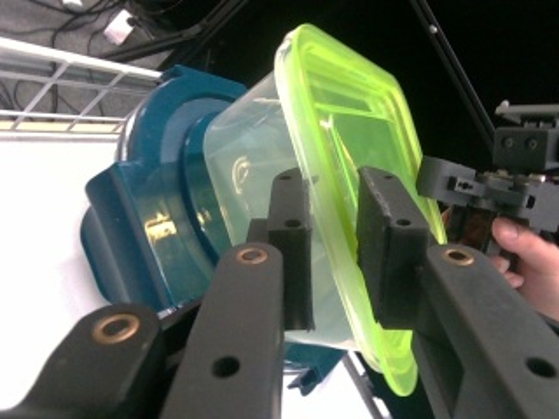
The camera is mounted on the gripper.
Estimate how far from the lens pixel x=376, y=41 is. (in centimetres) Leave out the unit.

120.2

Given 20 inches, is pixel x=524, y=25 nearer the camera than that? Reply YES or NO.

NO.

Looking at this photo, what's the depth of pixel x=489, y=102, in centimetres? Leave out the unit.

110.4

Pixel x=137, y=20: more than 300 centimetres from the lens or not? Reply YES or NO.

NO.

